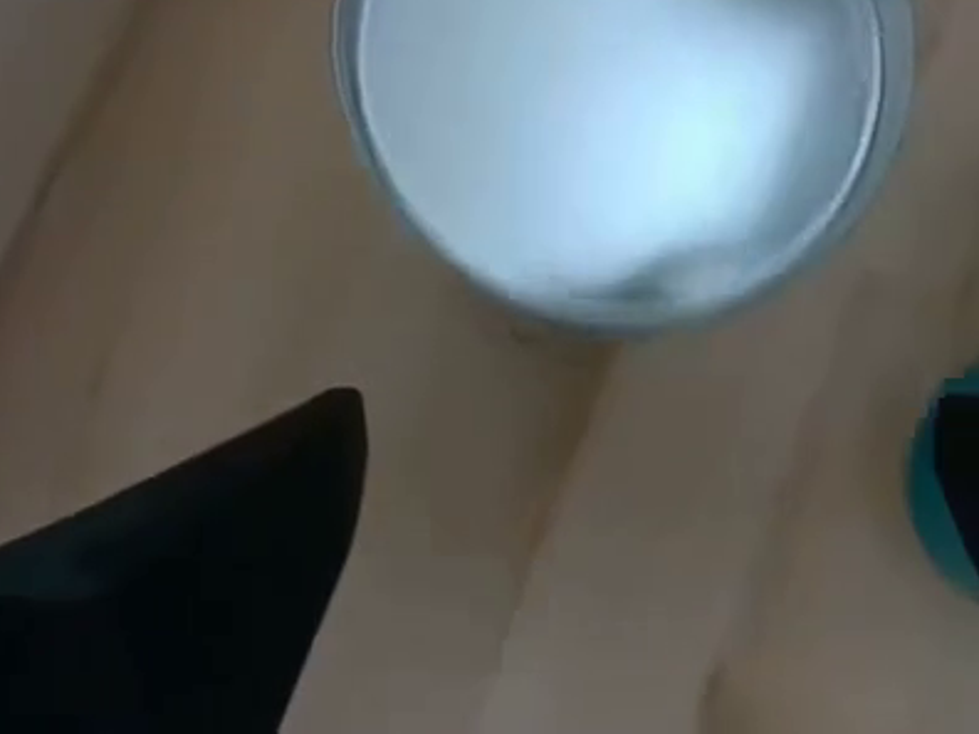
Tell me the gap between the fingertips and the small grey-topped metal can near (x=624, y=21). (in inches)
It's 2.1 in.
